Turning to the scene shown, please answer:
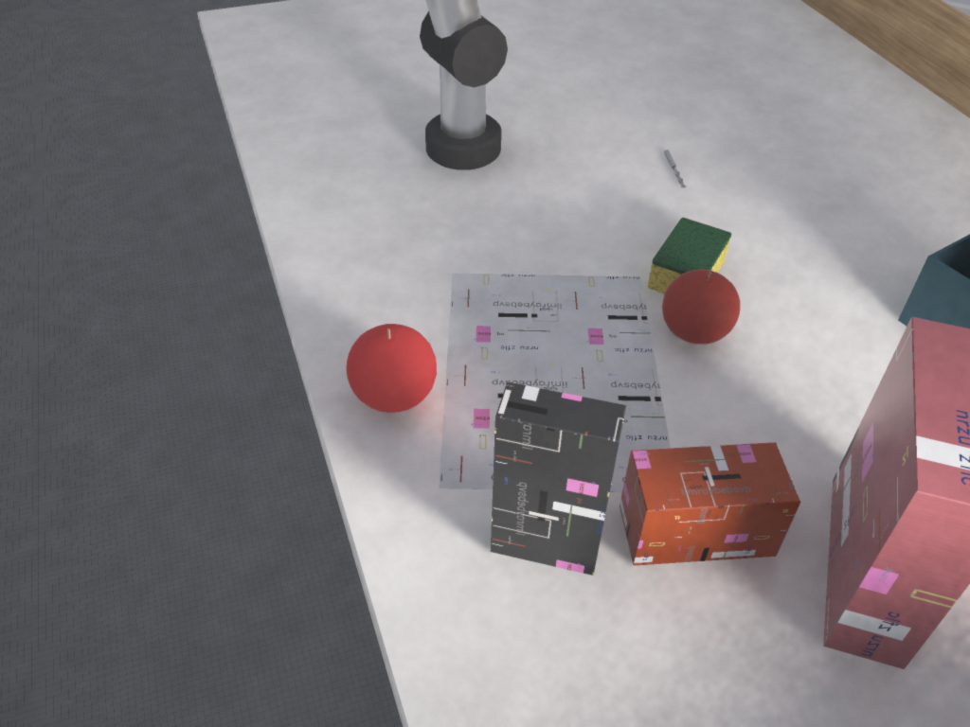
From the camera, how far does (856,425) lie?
2.735 ft

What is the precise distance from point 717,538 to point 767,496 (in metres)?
0.054

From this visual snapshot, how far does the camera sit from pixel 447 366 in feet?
2.886

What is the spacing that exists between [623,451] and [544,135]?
1.799ft

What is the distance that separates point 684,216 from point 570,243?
152 millimetres

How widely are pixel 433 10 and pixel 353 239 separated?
0.273 m

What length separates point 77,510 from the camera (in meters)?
1.541

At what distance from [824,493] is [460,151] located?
601mm

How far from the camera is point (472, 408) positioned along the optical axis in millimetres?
841

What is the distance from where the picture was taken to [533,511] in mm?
674

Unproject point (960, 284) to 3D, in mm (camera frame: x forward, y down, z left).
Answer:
(860, -77, -463)

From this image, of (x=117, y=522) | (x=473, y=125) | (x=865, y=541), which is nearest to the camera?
(x=865, y=541)

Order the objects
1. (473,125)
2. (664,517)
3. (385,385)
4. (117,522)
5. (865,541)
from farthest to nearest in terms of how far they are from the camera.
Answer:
(117,522)
(473,125)
(385,385)
(664,517)
(865,541)

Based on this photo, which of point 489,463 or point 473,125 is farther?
point 473,125

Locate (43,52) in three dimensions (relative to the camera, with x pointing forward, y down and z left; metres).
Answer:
(2.745, -0.968, 1.374)

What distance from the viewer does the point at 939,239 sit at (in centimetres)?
104.1

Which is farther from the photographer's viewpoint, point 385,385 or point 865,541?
point 385,385

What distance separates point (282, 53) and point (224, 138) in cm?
114.0

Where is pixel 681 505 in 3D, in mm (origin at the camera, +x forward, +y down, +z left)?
(672, 108, -150)

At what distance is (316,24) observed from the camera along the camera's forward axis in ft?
4.667

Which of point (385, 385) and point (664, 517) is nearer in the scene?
point (664, 517)

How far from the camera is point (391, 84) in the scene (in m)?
1.285

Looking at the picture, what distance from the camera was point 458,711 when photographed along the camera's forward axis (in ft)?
2.082
